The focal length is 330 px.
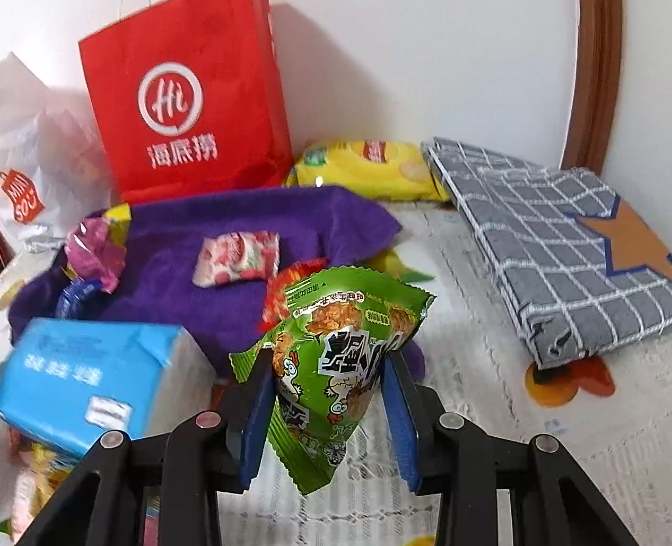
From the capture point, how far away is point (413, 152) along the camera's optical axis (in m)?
0.389

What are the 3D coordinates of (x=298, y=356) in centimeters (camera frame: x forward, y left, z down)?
(9.6, 1.1, 2.5)

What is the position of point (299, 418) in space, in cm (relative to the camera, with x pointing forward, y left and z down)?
(10.1, 1.2, 4.8)

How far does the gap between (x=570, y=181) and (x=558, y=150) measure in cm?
12.3

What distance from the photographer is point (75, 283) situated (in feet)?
0.803

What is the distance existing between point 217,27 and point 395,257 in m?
0.284

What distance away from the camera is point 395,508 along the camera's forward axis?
132 millimetres

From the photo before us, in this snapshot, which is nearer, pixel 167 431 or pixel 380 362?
pixel 380 362

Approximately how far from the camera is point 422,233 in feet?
1.033

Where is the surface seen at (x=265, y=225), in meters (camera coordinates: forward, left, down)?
(0.336, 0.074, -0.050)

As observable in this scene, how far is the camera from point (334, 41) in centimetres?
34.3

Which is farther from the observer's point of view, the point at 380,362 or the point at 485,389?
the point at 485,389

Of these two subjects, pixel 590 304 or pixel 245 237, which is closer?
pixel 590 304

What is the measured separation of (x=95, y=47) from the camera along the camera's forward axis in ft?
0.742

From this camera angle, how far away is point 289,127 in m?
0.420

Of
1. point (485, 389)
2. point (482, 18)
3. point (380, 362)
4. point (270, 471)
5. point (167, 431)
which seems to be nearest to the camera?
point (380, 362)

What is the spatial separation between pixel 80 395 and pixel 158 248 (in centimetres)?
23.1

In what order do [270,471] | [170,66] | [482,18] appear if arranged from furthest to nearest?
1. [482,18]
2. [170,66]
3. [270,471]

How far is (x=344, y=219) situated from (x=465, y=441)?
23.9cm

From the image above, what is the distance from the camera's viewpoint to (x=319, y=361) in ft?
0.313

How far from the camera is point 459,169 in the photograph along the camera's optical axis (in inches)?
12.47

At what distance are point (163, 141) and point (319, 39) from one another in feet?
0.757

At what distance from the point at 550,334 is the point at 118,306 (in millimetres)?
348
